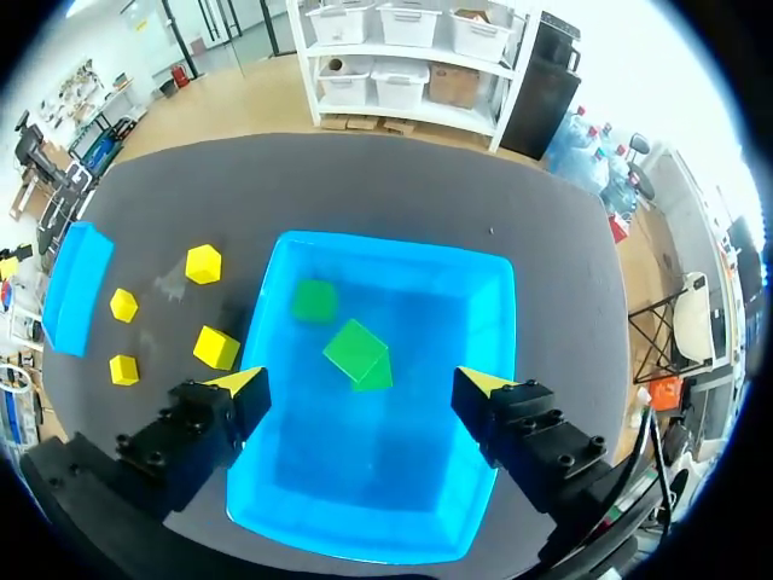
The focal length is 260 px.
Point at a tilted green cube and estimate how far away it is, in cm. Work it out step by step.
Location: (359, 351)
Edges: (346, 374), (383, 341)
Size in pixels = √((383 − 346)² + (374 − 341)²) = 50 px
Physical size ≈ 3.0 cm
Distance = focal length × physical size / size in pixels = 260 × 3.0 / 50 = 15.6 cm
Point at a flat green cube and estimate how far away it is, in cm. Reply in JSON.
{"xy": [315, 300], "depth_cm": 20.7}
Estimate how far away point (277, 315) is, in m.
0.18
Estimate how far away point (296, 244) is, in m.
0.17
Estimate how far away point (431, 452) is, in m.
0.17
